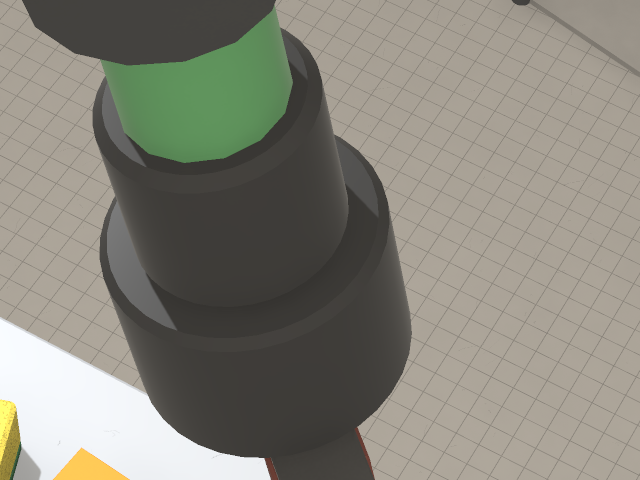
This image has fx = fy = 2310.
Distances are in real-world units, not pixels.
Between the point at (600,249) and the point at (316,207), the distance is 1.62 metres.
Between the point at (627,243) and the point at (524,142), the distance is 0.15 metres.
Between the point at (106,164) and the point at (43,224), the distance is 1.61 metres.
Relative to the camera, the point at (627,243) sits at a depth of 2.15 metres.
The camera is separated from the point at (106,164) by 0.54 metres.
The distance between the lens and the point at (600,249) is 2.14 metres.
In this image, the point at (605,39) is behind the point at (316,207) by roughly 1.73 metres.
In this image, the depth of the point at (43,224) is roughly 2.14 metres.
